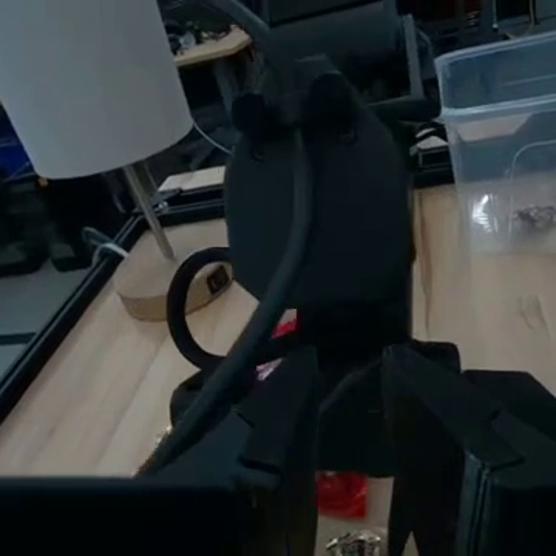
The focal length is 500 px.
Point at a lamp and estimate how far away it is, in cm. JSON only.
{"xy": [74, 56], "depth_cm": 38.8}
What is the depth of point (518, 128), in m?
0.393
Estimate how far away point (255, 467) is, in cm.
5.8
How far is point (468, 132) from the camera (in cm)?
40.0
